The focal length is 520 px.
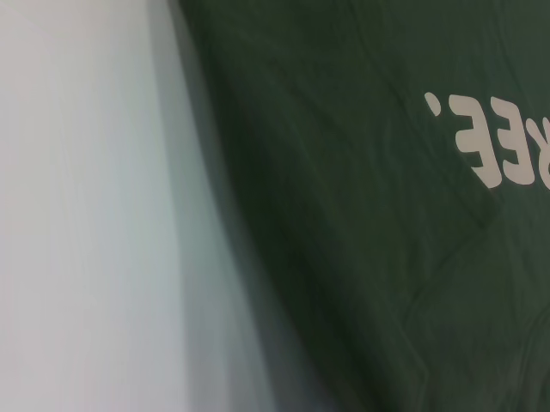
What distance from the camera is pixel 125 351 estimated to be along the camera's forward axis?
15.6 cm

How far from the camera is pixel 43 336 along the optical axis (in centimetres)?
14.4

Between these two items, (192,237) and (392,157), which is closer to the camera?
(192,237)

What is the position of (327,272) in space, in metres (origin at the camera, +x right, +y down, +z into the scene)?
(0.021, 0.023, 0.189)

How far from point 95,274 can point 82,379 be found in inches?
1.17

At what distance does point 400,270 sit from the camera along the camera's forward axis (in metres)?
0.213

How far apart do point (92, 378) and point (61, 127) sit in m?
0.074

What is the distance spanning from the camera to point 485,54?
1.009ft

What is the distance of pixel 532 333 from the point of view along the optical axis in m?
0.265

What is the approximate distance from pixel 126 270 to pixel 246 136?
65mm

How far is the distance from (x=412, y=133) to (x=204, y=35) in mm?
109

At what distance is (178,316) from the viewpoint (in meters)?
0.167

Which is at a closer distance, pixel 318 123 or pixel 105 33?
pixel 105 33

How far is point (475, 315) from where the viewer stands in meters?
0.238

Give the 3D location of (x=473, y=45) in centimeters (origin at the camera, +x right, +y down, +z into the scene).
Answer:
(11.7, -9.4, 30.3)

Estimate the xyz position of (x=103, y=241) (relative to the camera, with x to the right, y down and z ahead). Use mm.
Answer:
(-50, 10, 159)

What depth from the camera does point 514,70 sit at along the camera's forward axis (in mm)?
323

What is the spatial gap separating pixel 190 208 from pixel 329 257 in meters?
0.053

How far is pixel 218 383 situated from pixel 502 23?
0.283m

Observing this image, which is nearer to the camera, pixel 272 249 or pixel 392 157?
pixel 272 249

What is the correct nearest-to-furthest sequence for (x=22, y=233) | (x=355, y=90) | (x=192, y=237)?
(x=22, y=233) → (x=192, y=237) → (x=355, y=90)

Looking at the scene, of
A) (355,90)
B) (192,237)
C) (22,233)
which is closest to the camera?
(22,233)

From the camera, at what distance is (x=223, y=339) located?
175 millimetres
